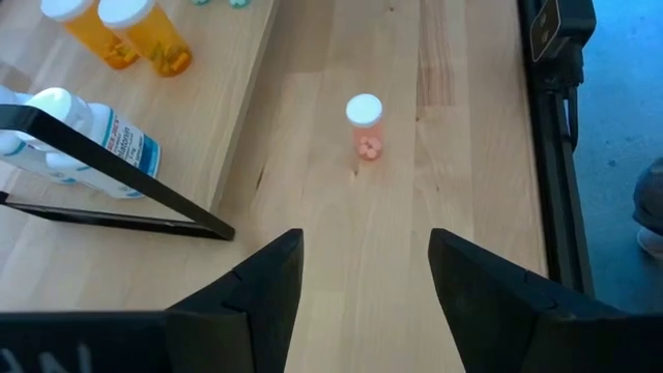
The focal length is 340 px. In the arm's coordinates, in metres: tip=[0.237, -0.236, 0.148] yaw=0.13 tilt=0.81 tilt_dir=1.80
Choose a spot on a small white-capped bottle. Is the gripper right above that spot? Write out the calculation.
Small white-capped bottle: at (90, 118)
Going straight down, the gripper lands at: (371, 308)
Offset right in the image: about -0.175 m
Offset up in the image: about 0.106 m
Image right, in the arm's axes = (cos(yaw), sin(yaw)) = (cos(0.13), sin(0.13)) = (0.992, 0.130)
Image up, in the arm's axes = (-sin(yaw), cos(yaw)) = (-0.130, 0.992)
Move = offset right * image right + offset up * image up = -0.175 * (0.992, 0.130) + 0.106 * (-0.130, 0.992) = (-0.187, 0.082) m
Goal = tip + move = (0.237, -0.236) + (-0.187, 0.082) = (0.050, -0.154) m
Length of the move = sqrt((-0.187)^2 + 0.082^2) = 0.204 m
Lined up (within 0.02 m)? 0.204 >= 0.02, so no
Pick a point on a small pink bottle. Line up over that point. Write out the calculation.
Small pink bottle: at (363, 109)
Going straight down, the gripper lands at: (371, 308)
Offset right in the image: about 0.001 m
Offset up in the image: about 0.131 m
Image right, in the arm's axes = (cos(yaw), sin(yaw)) = (cos(0.13), sin(0.13)) = (0.992, 0.130)
Image up, in the arm's axes = (-sin(yaw), cos(yaw)) = (-0.130, 0.992)
Move = offset right * image right + offset up * image up = 0.001 * (0.992, 0.130) + 0.131 * (-0.130, 0.992) = (-0.016, 0.130) m
Goal = tip + move = (0.237, -0.236) + (-0.016, 0.130) = (0.221, -0.106) m
Length of the move = sqrt((-0.016)^2 + 0.130^2) = 0.131 m
Lined up to begin with (within 0.02 m)? 0.131 >= 0.02, so no
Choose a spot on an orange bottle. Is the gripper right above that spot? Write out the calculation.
Orange bottle: at (75, 20)
Going straight down, the gripper lands at: (371, 308)
Offset right in the image: about -0.235 m
Offset up in the image: about 0.220 m
Image right, in the arm's axes = (cos(yaw), sin(yaw)) = (cos(0.13), sin(0.13)) = (0.992, 0.130)
Image up, in the arm's axes = (-sin(yaw), cos(yaw)) = (-0.130, 0.992)
Move = offset right * image right + offset up * image up = -0.235 * (0.992, 0.130) + 0.220 * (-0.130, 0.992) = (-0.262, 0.188) m
Goal = tip + move = (0.237, -0.236) + (-0.262, 0.188) = (-0.025, -0.048) m
Length of the move = sqrt((-0.262)^2 + 0.188^2) = 0.322 m
Lined up (within 0.02 m)? 0.322 >= 0.02, so no
